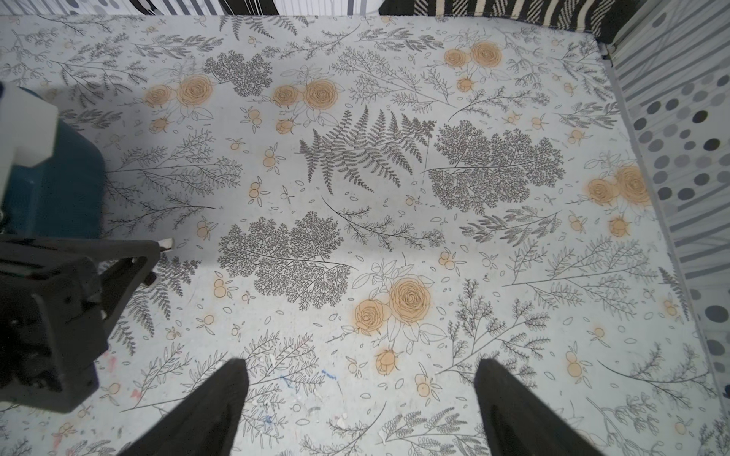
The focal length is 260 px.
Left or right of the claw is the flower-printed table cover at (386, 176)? right
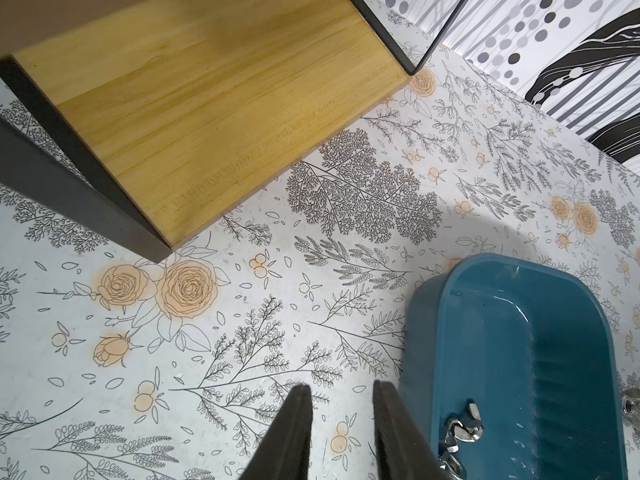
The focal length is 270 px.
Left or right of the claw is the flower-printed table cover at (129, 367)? left
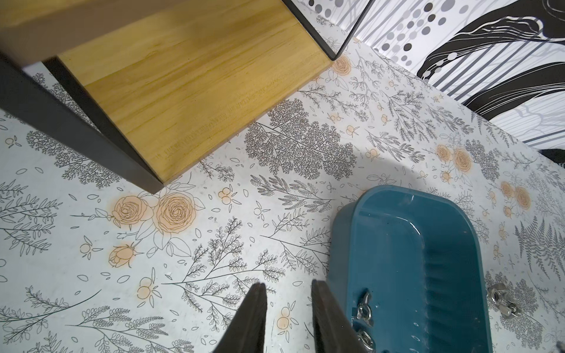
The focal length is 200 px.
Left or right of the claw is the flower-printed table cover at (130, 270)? left
